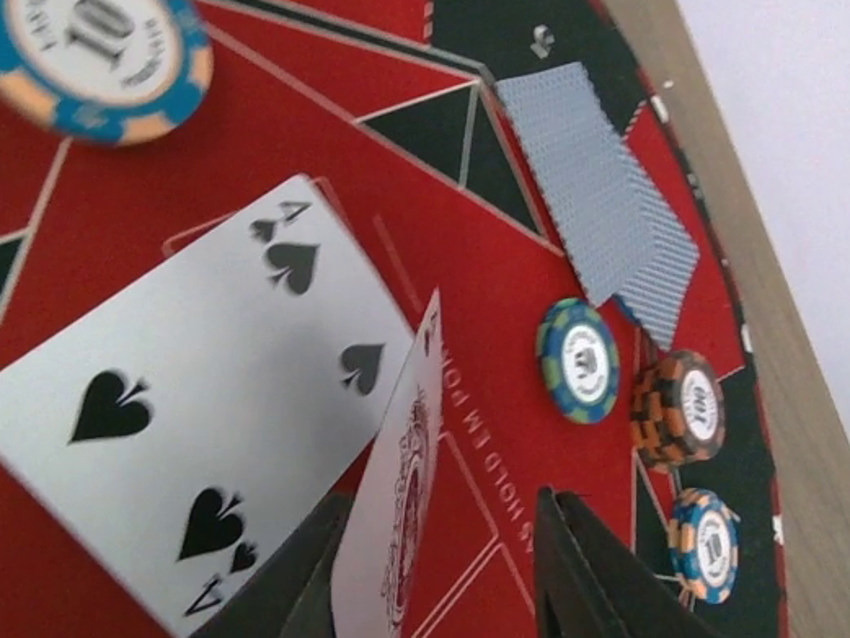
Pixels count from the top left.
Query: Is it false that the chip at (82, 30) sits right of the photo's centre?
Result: Yes
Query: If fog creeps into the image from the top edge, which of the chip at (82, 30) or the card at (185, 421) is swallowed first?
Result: The chip
